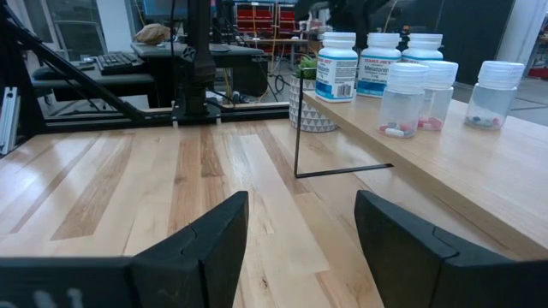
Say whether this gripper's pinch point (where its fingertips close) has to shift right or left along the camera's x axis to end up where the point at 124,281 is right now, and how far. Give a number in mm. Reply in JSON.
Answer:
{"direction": "left", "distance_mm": 31}

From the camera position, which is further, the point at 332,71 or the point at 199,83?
the point at 199,83

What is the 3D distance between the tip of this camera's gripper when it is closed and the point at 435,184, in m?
0.123

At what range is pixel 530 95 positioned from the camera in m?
3.190

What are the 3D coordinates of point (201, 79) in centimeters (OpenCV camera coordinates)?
(-18.3, -18.6, 67.2)

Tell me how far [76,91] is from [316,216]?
0.801 meters

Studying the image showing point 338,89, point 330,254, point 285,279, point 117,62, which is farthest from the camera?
point 117,62

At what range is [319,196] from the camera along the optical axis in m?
0.425

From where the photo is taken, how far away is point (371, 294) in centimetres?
27.1

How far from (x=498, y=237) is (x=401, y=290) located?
114 mm

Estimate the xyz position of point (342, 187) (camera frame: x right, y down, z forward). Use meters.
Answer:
(0.106, 0.050, 0.450)

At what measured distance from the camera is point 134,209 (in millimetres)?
388

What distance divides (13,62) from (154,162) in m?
0.392

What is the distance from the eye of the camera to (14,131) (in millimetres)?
571

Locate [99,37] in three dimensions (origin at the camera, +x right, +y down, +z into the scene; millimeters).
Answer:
(-2367, -1594, 3668)

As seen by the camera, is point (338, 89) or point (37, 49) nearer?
point (338, 89)

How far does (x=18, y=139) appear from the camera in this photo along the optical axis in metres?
0.599

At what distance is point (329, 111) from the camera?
0.332m

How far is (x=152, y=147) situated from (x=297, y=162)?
311 millimetres

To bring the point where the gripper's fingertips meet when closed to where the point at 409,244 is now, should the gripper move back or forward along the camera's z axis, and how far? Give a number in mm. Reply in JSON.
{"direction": "back", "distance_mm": 40}

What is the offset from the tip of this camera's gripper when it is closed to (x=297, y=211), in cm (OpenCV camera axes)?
(1.8, 5.9, 28.2)

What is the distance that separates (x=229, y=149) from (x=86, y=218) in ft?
0.918

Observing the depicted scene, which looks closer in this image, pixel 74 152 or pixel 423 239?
pixel 423 239

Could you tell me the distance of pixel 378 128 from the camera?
0.874 ft

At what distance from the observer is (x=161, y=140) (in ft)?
2.021

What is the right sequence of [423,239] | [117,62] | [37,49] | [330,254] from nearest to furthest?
[423,239]
[330,254]
[37,49]
[117,62]

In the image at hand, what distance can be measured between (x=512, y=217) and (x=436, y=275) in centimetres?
12.7
